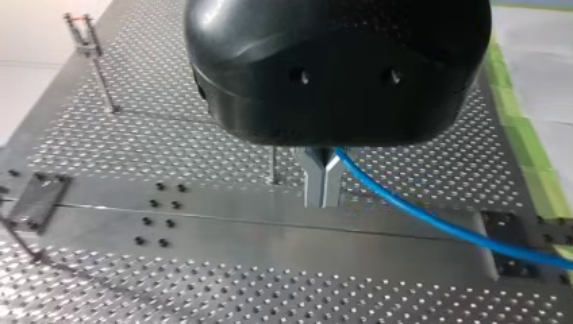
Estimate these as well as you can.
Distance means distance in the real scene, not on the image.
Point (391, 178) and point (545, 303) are two hundred forty-three millimetres apart.
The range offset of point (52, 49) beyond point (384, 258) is one thousand seventy-nine millimetres.
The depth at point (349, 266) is five hundred ten millimetres.
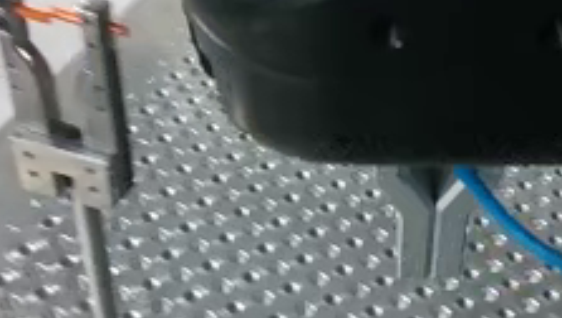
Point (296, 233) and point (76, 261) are one hundred four millimetres apart.
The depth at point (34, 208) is three hundred ninety-two millimetres.
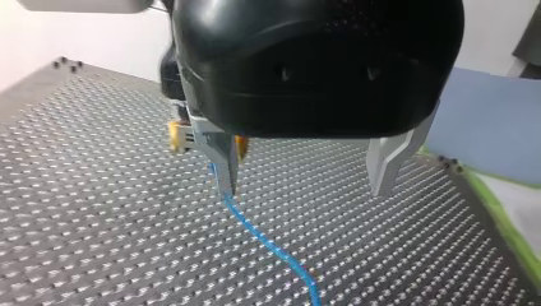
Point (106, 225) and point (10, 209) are ninety-four millimetres apart.
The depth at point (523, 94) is one thousand twenty-four millimetres.
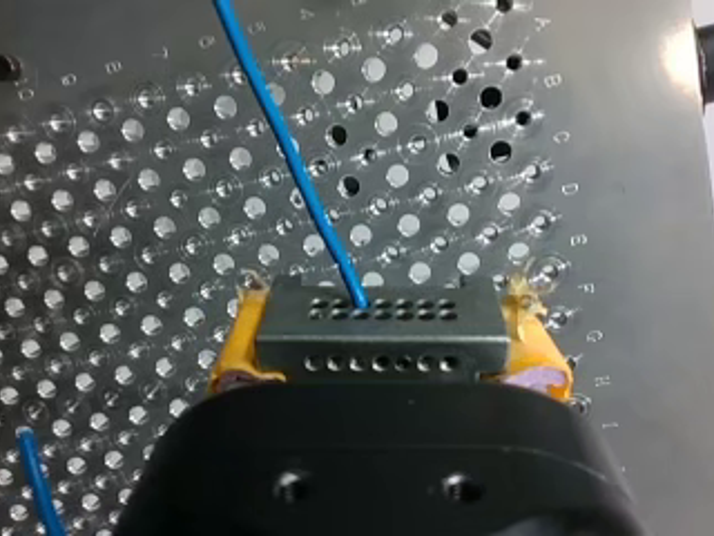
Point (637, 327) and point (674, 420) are forty-four millimetres apart.
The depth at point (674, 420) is two hundred sixty-nine millimetres.
